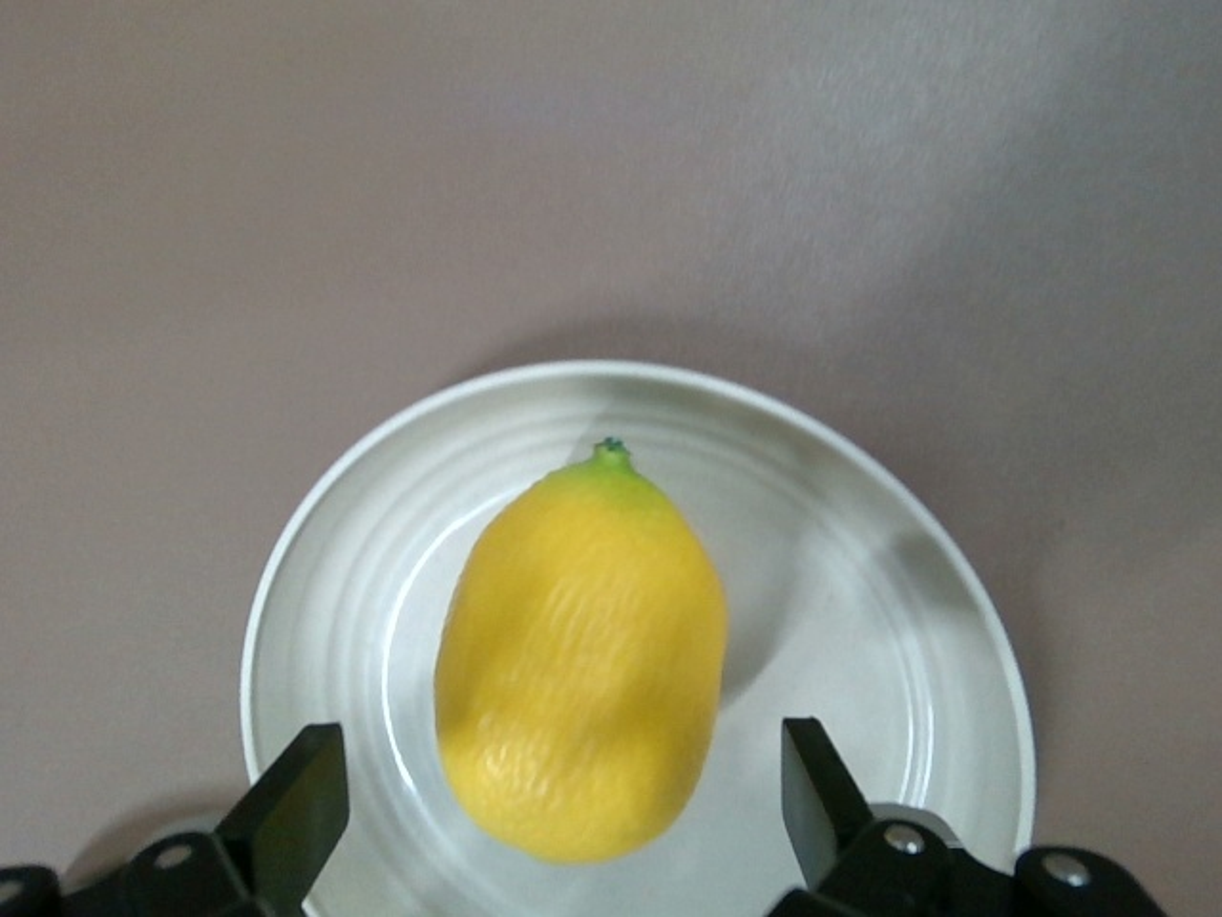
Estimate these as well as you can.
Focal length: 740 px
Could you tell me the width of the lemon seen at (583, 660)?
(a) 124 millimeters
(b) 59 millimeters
(b) 59 millimeters
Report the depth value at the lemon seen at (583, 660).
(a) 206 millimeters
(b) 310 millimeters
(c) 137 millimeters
(c) 137 millimeters
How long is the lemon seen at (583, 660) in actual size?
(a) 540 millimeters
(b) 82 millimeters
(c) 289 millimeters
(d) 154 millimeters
(b) 82 millimeters
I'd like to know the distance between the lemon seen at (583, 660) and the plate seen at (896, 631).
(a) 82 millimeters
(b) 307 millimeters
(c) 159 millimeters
(a) 82 millimeters
